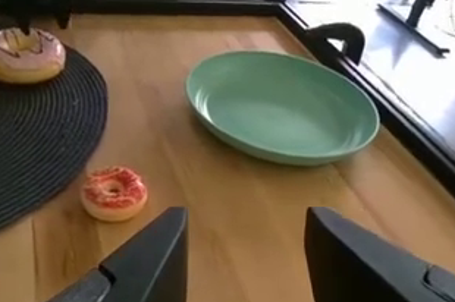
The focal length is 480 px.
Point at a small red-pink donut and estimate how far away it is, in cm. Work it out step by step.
Pixel: (115, 194)
Edges: (81, 193), (147, 193)
Span in pixels = 147 - 81 = 66 px
Real span: about 4.8 cm
Depth = focal length * real span / span in pixels = 480 * 4.8 / 66 = 34.9 cm
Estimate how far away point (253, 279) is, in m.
0.328
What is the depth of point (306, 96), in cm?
53.1
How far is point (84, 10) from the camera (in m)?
0.643
